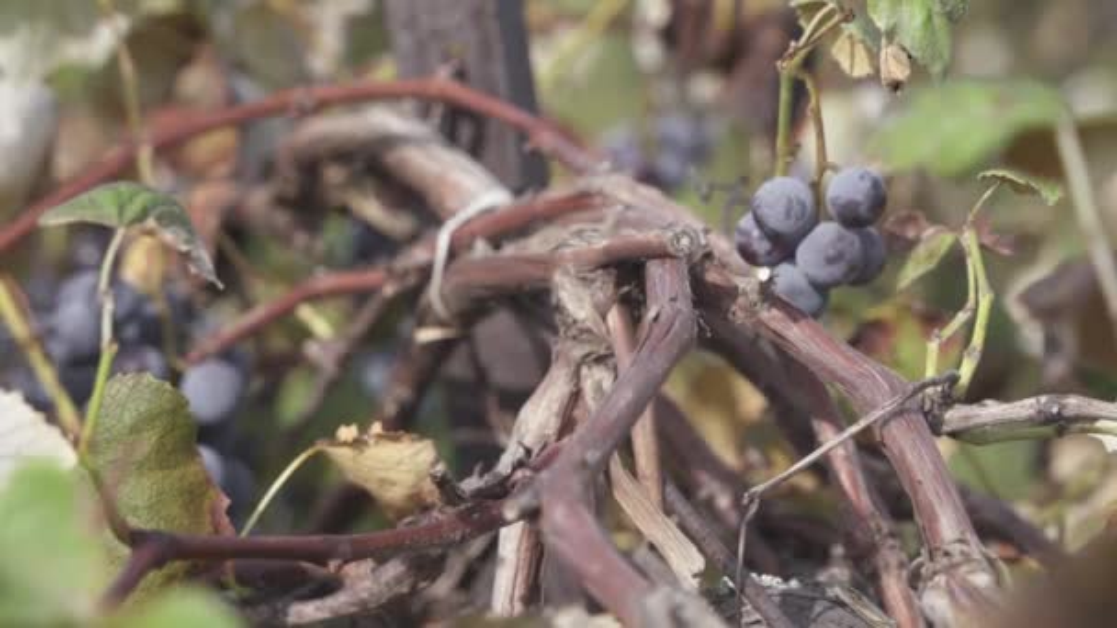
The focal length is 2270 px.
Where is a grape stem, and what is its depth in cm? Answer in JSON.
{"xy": [103, 340], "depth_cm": 52.2}
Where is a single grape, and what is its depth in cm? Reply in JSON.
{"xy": [829, 256], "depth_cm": 58.3}
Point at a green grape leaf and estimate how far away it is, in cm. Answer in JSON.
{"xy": [155, 465], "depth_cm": 56.2}
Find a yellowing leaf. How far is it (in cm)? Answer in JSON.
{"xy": [390, 469], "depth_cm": 57.5}
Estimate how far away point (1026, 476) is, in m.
0.783
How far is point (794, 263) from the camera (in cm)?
59.2
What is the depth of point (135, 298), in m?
0.723
